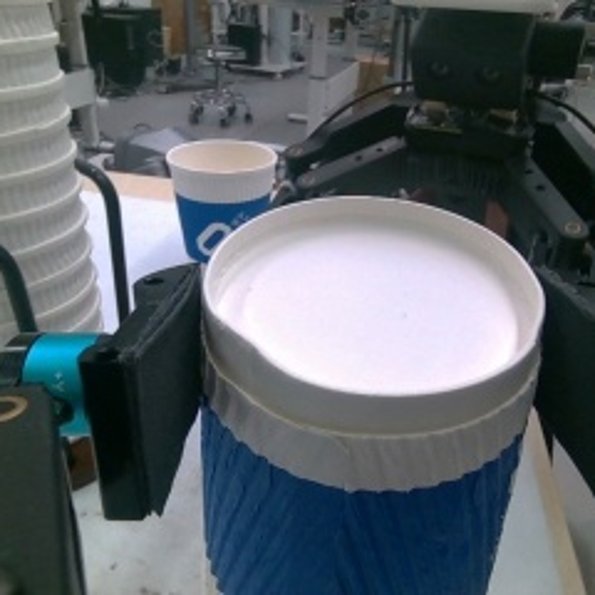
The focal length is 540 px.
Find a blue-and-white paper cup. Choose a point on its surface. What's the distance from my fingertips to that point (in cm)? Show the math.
Where the fingertips would meet: at (364, 326), depth ≈ 11.2 cm
Blue-and-white paper cup: at (375, 303), depth ≈ 9.4 cm
Forward = object depth − fingertip depth = 9.4 − 11.2 = -1.8 cm
Right of the fingertips ≈ 0.0 cm
Down from the fingertips ≈ -0.5 cm
Straight-line distance = √(forward² + right² + down²) = √((-1.8)² + 0.0² + (-0.5)²) = 1.9 cm
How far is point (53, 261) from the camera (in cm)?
21.4
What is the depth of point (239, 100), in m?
3.592
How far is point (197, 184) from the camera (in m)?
0.368
